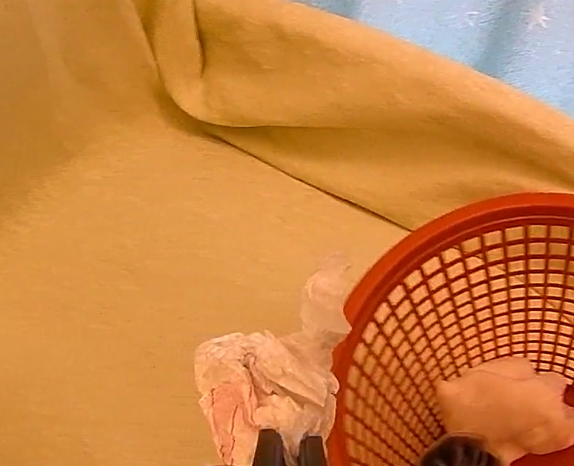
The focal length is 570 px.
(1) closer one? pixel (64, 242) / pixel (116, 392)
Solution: Pixel (116, 392).
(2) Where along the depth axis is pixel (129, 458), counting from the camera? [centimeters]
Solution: 34.5 centimetres.
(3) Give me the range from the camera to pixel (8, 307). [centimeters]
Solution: 41.1 centimetres.
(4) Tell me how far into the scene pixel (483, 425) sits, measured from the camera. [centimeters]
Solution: 34.1 centimetres.
